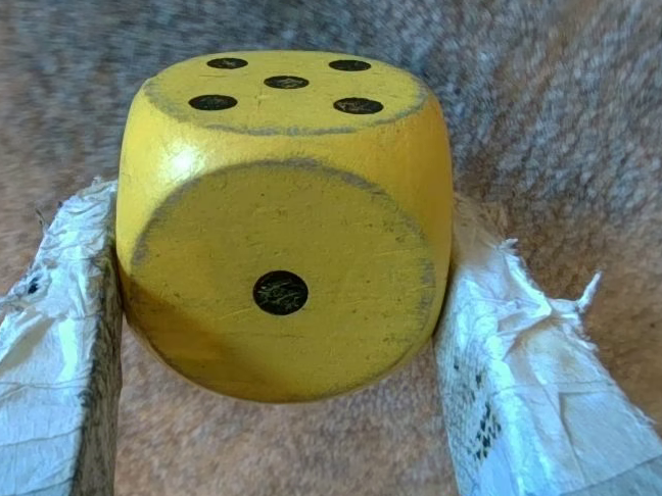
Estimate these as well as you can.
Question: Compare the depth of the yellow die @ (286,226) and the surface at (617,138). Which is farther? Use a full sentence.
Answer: As for the yellow die @ (286,226) and the surface at (617,138), the farther away is the surface at (617,138).

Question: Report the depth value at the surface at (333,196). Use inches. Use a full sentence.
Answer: The camera sees the surface at (333,196) at a depth of 4.3in.

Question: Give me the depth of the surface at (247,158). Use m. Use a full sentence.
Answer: The distance between the lens and the surface at (247,158) is 0.105m.

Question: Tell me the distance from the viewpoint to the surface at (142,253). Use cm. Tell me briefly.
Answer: Measured from the camera, the surface at (142,253) is 11.6cm away.

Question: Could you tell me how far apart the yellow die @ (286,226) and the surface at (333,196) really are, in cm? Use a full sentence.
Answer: Measured point to point, the yellow die @ (286,226) and the surface at (333,196) are 1.0cm apart.

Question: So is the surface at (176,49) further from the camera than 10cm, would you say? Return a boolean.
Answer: true

